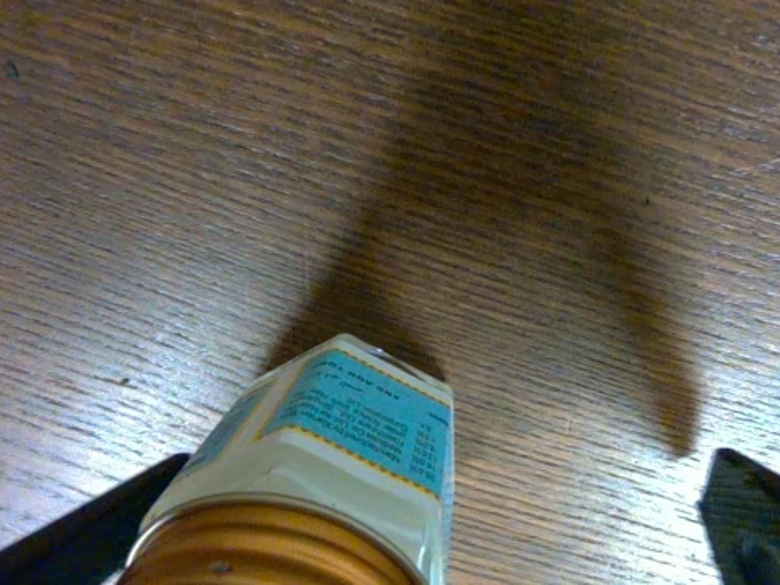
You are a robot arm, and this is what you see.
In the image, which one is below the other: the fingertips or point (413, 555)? In the image, point (413, 555) is below the fingertips.
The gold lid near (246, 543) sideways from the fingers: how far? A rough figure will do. Estimate: 2 cm left.
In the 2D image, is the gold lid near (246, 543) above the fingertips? No.
